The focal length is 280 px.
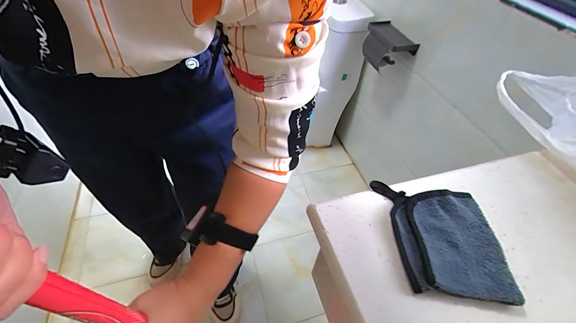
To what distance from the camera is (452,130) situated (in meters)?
0.780

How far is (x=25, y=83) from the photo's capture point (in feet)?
1.112

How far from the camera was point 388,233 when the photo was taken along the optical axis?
317mm

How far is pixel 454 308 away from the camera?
26.7 centimetres

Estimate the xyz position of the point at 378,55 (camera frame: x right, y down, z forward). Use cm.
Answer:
(28.0, -32.8, 86.2)

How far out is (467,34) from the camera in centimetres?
69.8

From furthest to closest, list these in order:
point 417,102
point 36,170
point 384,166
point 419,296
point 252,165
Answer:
point 384,166, point 417,102, point 252,165, point 419,296, point 36,170

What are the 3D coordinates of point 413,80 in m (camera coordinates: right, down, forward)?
(0.390, -0.253, 0.865)

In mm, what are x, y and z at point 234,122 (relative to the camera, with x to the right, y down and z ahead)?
(-89, -64, 459)

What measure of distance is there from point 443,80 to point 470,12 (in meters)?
0.195

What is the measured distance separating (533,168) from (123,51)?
1.730 ft

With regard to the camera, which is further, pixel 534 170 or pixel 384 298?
pixel 534 170

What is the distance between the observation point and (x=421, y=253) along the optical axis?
29.2 cm

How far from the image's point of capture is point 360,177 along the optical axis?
1.295 meters

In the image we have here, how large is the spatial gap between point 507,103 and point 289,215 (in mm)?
807

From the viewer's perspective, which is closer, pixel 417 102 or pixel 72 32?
pixel 72 32

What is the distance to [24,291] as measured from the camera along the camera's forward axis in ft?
0.531

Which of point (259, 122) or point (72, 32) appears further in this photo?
point (259, 122)

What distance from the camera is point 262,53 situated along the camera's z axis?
0.227m

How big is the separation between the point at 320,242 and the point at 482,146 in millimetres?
606

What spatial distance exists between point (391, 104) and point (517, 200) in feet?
2.216

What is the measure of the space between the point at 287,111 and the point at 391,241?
184 millimetres

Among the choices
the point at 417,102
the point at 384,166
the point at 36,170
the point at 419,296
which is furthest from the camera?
the point at 384,166
